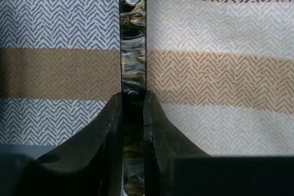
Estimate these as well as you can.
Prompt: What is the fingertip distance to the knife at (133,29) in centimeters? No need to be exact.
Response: 4 cm

